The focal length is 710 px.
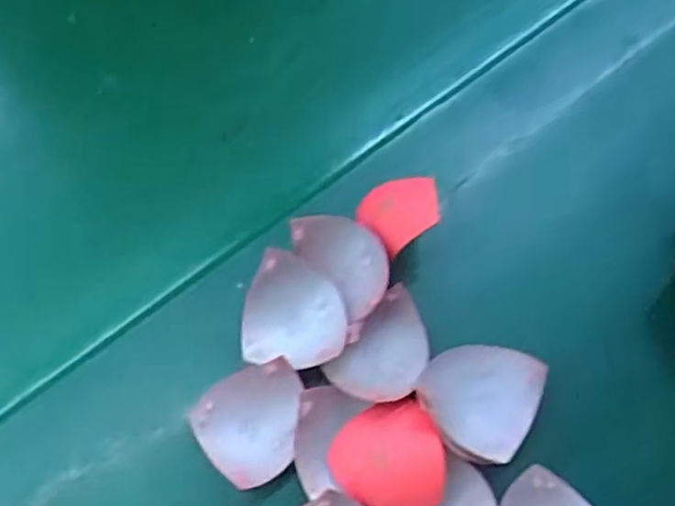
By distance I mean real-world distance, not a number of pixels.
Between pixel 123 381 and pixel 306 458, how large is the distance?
11.7cm

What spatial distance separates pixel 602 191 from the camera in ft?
1.471

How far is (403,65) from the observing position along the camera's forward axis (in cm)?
87.0

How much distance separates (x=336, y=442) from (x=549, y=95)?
25.8 centimetres

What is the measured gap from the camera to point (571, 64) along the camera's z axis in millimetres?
462

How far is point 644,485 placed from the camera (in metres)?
0.384

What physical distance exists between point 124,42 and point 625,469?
1.769ft

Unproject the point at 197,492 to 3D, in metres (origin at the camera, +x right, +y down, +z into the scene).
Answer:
(-0.075, 0.128, 0.381)

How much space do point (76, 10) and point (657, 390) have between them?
519 mm

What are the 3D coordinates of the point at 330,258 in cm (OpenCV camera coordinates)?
(-0.4, 0.3, 38.5)

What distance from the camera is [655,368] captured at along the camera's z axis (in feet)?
1.315

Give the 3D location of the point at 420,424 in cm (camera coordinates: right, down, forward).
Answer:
(4.2, 8.6, 35.8)

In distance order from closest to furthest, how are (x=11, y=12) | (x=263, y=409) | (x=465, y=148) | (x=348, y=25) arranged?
(x=263, y=409) < (x=465, y=148) < (x=11, y=12) < (x=348, y=25)

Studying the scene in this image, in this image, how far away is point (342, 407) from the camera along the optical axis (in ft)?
1.205

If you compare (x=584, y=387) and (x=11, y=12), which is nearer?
(x=584, y=387)

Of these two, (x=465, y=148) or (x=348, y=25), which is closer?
(x=465, y=148)

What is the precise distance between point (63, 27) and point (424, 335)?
0.427 m

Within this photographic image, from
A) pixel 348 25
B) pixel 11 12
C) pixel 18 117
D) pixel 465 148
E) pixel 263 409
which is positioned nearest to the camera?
pixel 263 409

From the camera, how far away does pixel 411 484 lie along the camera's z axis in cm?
35.7

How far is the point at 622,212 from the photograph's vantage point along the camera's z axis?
44.1 cm

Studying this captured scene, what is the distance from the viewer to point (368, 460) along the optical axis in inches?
14.33

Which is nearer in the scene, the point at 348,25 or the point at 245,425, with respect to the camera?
the point at 245,425

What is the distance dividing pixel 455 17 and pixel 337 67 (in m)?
0.149
